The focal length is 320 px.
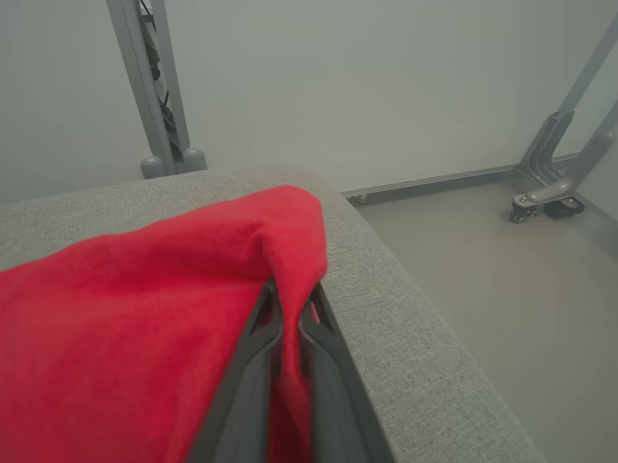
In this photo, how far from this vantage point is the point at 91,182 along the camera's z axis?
0.544 meters

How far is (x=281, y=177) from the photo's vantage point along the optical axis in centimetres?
33.1

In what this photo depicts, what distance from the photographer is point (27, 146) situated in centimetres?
47.2

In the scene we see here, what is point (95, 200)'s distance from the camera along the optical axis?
11.43 inches

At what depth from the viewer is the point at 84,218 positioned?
0.270 m
